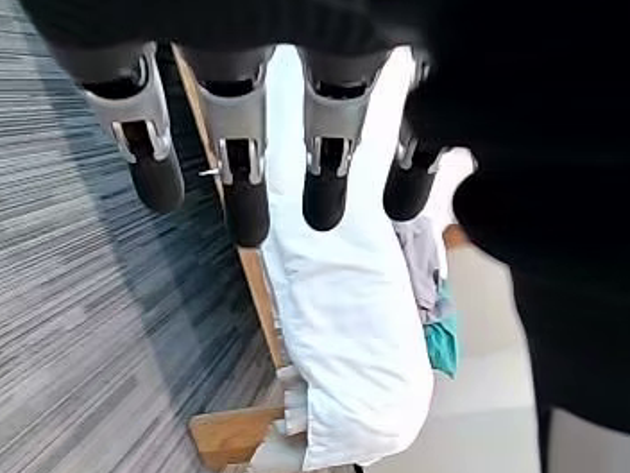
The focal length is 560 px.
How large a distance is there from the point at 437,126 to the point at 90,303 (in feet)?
3.515

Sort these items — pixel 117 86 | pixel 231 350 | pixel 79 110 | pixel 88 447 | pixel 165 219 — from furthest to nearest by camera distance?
pixel 231 350, pixel 165 219, pixel 79 110, pixel 88 447, pixel 117 86

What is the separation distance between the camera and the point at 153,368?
1.174m

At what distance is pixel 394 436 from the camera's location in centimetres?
113.5

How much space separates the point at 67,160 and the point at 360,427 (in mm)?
770

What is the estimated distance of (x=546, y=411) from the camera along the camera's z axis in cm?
8.9

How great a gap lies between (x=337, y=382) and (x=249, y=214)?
3.214 ft

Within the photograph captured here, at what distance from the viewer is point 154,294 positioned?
124.9 cm

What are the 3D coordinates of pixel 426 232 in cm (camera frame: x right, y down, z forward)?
(23.5, -0.7, 118.4)

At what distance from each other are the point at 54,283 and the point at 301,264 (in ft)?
1.434

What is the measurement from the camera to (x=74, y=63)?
11.1 centimetres

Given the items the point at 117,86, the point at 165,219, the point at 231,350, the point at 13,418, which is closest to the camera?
the point at 117,86

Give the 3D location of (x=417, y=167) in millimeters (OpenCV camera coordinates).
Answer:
(32, -20, 177)

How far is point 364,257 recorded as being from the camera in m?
1.070

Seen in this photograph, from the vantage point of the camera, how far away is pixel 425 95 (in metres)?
0.076

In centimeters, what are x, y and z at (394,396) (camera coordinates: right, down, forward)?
(16.8, 33.3, 112.5)

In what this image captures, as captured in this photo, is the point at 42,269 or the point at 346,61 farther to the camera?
the point at 42,269

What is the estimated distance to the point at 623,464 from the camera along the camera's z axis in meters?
0.081

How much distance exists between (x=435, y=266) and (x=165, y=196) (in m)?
1.076

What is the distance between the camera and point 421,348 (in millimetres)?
1158

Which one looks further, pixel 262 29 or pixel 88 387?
pixel 88 387

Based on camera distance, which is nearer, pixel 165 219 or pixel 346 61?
pixel 346 61

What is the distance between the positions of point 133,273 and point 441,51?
120.1 cm
